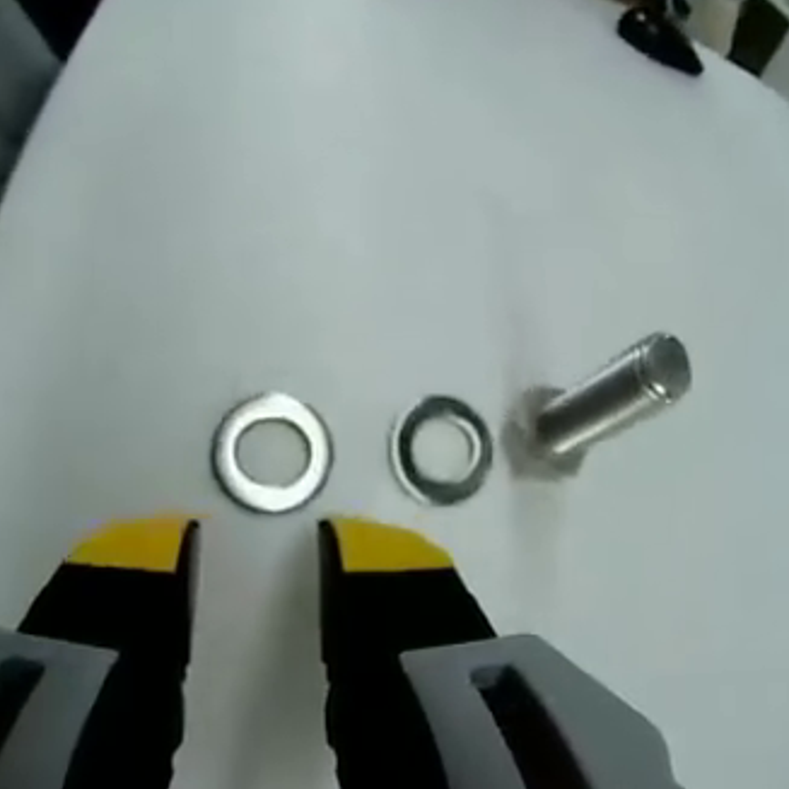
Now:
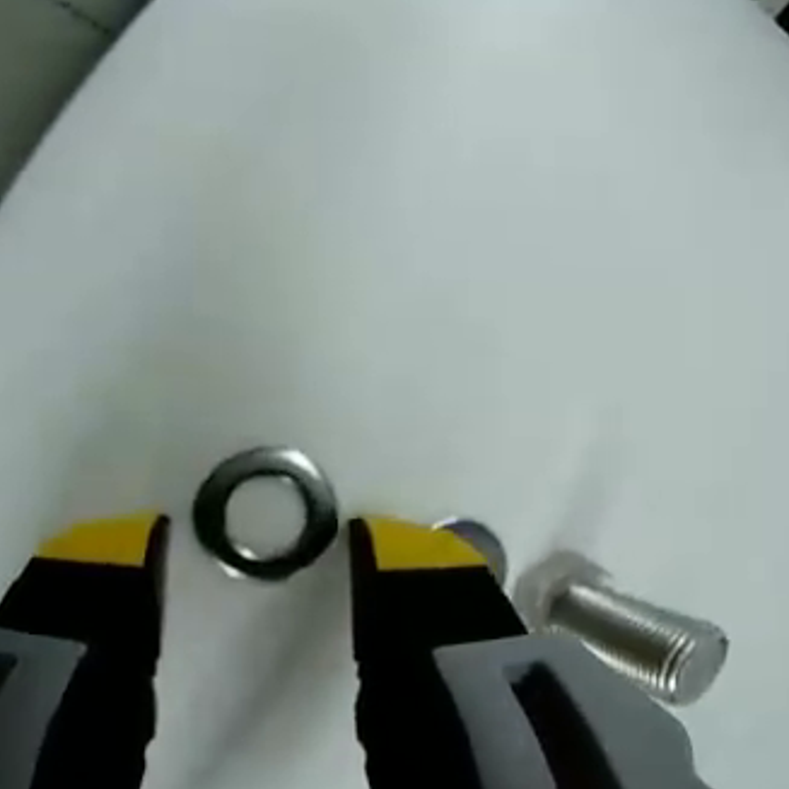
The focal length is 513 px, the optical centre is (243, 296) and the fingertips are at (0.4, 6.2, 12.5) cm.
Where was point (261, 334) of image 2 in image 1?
[210, 323]
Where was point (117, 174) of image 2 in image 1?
[55, 252]
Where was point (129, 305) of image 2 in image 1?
[100, 340]
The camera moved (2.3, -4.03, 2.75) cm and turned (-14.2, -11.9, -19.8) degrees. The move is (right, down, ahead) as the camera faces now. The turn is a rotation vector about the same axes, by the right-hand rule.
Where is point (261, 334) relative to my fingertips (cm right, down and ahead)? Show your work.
In image 1: (210, 323)
Lens distortion: small
With the camera's turn undone = (210, 323) rotated by (14.2, 11.9, 19.8) degrees = (331, 202)
Disparity in y = 202 - 334 = -132 px
Pixels from centre = 202 - 296 = -94 px
Depth = (focal length * move down - pixels from centre * move ahead) / disparity = (513 * (-4.03) - (-94) * 2.75) / (-132) = (-2067.39 - (-258.5)) / (-132) = -1808.89 / (-132) = 13.7 cm
Right of the camera = (x - centre x) * depth / focal length = (261 - 243) * 13.7 / 513 = 0.5 cm
Down from the camera = (y - centre y) * depth / focal length = (334 - 296) * 13.7 / 513 = 1.0 cm
From the fingertips = (right, down, depth) - fingertips = (0.5, 1.0, 13.7) - (0.4, 6.2, 12.5) = (0.1, -5.2, 1.2) cm
Between the fingers? no
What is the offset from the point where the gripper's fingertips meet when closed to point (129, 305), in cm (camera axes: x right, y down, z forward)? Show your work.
In image 1: (100, 340)
Lens distortion: small
With the camera's turn undone = (100, 340) rotated by (14.2, 11.9, 19.8) degrees = (222, 182)
Disparity in y = 182 - 305 = -123 px
Pixels from centre = 182 - 296 = -114 px
Depth = (focal length * move down - pixels from centre * move ahead) / disparity = (513 * (-4.03) - (-114) * 2.75) / (-123) = (-2067.39 - (-313.5)) / (-123) = -1753.89 / (-123) = 14.3 cm
Right of the camera = (x - centre x) * depth / focal length = (129 - 243) * 14.3 / 513 = -3.2 cm
Down from the camera = (y - centre y) * depth / focal length = (305 - 296) * 14.3 / 513 = 0.3 cm
From the fingertips = (right, down, depth) - fingertips = (-3.2, 0.3, 14.3) - (0.4, 6.2, 12.5) = (-3.6, -5.9, 1.8) cm
Between the fingers? no
